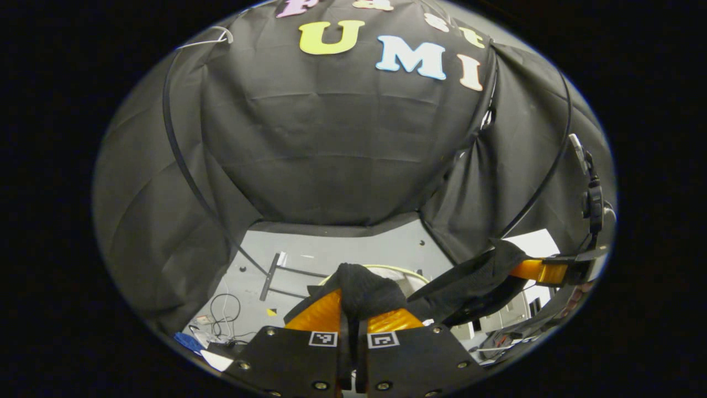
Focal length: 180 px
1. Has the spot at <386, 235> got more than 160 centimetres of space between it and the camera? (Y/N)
N.
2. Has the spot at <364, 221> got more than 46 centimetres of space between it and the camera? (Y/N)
Y.
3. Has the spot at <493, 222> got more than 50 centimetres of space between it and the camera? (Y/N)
Y.
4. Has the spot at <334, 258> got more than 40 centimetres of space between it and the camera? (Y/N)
Y.
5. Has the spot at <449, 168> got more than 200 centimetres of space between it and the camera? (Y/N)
N.
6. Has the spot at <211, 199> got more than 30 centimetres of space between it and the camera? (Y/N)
Y.
